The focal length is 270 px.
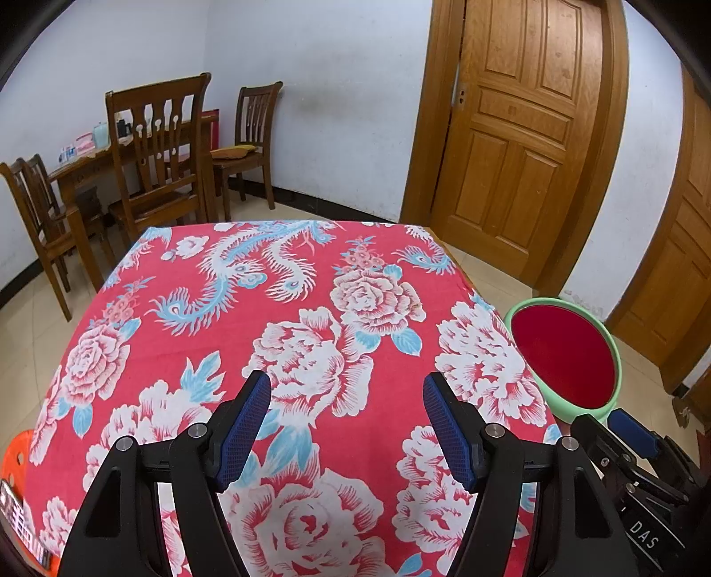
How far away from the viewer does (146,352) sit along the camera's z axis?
0.232 m

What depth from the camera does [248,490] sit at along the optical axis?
15.7 cm

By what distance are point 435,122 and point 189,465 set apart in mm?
1510

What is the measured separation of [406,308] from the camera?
32.4 cm

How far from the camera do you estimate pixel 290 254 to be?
0.392m

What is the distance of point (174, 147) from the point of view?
76.6cm

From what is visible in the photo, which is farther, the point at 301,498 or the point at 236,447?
the point at 301,498

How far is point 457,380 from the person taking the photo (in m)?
0.252

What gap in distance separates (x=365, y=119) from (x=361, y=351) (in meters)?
1.455

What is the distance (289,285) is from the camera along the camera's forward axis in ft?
1.105

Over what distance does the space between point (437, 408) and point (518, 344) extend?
464mm

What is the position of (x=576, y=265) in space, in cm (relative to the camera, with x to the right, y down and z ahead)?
(113.1, -19.2, 101.9)

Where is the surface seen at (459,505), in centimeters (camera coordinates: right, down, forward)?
(8.5, 15.6, 15.8)

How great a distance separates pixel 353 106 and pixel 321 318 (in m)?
1.466

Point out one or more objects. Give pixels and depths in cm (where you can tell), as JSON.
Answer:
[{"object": "bucket", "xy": [611, 349]}, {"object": "orange stool", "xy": [17, 452]}, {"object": "red floral tablecloth", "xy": [289, 319], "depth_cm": 29.4}]

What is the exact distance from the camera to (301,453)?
0.612 ft

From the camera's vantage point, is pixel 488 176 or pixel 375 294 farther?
pixel 488 176

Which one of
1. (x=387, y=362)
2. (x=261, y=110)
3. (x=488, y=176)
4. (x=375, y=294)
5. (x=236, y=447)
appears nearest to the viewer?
(x=236, y=447)
